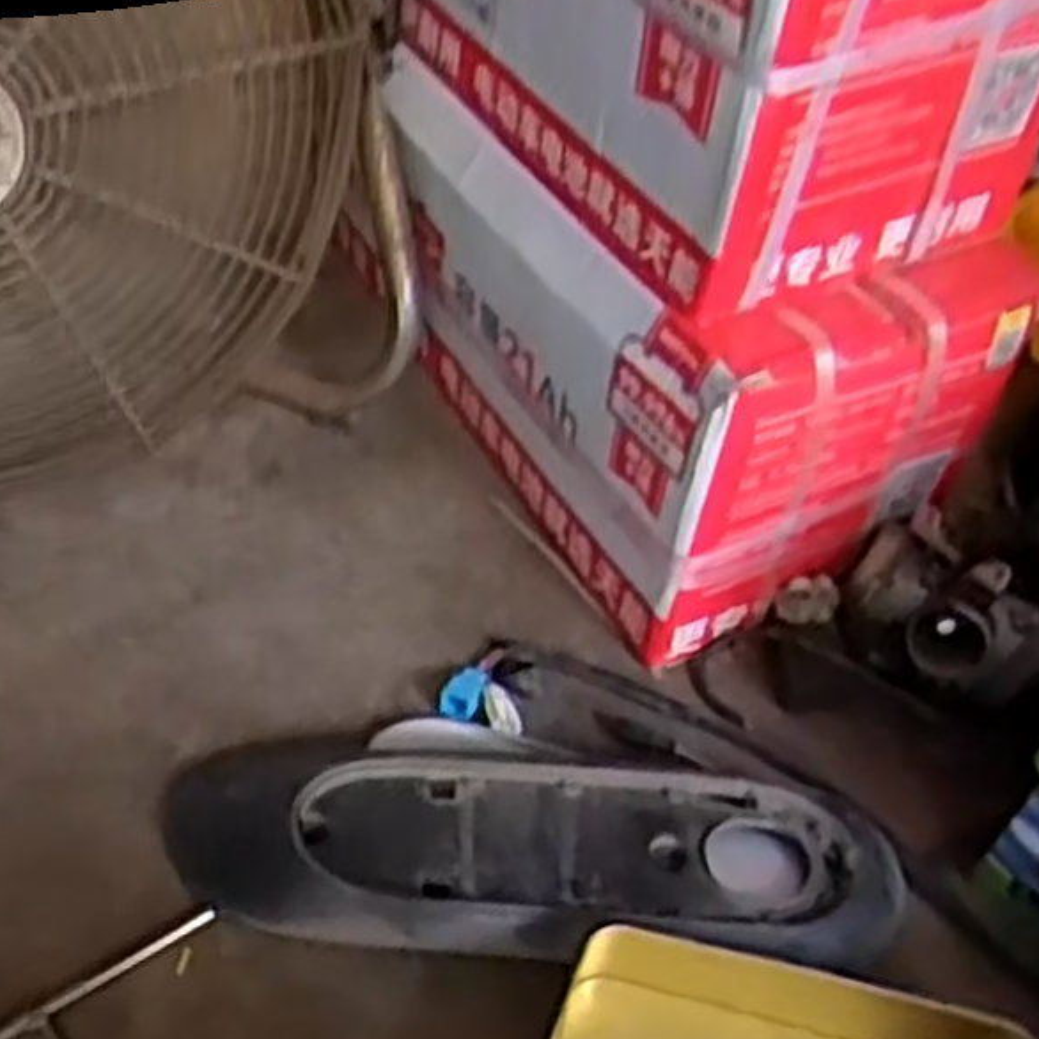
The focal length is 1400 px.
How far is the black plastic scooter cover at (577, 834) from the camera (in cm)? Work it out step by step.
Edge pixels: (159, 815), (906, 899)
Actual size ≈ 38.6 cm
Apparent size = √((906 − 159)² + (899 − 815)²) = 752 px
Depth = focal length × actual size ÷ apparent size = 1400 × 38.6 ÷ 752 = 71.9 cm
